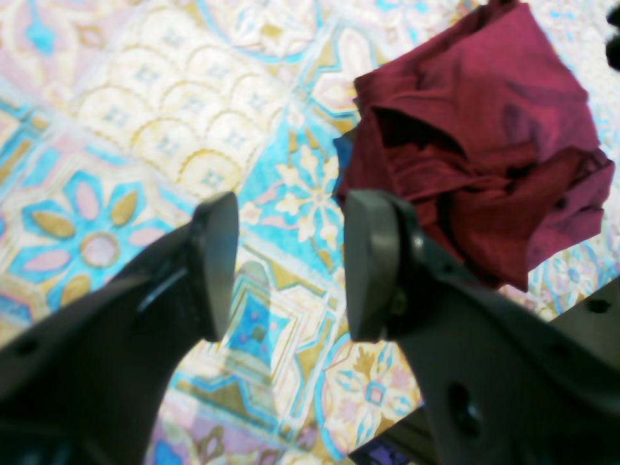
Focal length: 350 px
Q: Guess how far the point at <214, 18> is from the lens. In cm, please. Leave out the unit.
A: 20.6
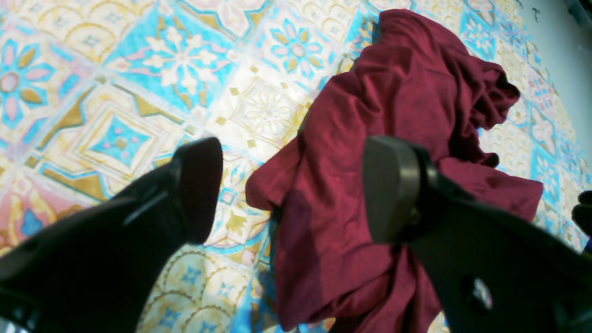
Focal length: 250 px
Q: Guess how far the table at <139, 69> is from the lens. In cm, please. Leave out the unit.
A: 20.8
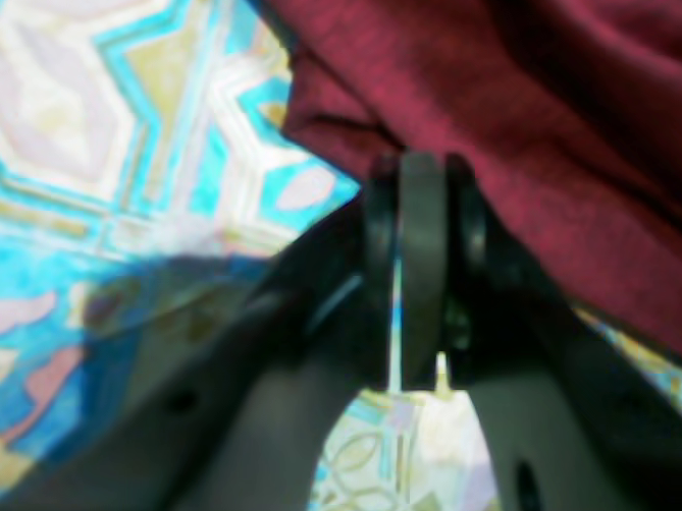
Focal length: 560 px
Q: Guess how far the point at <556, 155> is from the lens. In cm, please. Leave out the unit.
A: 17.2
